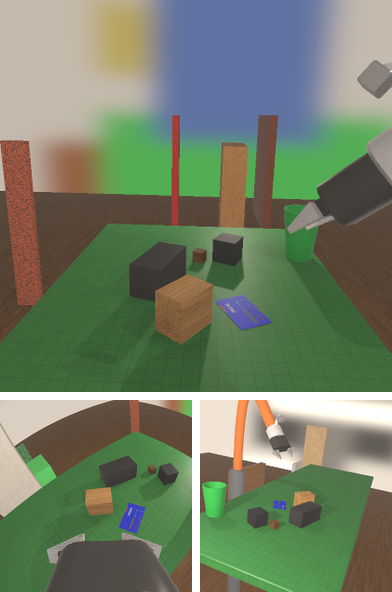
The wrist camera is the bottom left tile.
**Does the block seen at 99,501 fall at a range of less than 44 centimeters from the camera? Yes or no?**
Yes

